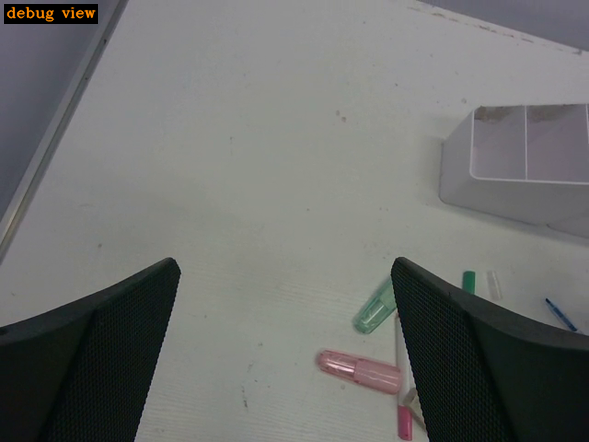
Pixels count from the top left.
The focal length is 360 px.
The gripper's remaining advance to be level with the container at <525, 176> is 19.3 cm.
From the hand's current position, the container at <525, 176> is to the right.
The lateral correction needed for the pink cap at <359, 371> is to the right.
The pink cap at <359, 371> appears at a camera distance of 35.3 cm.
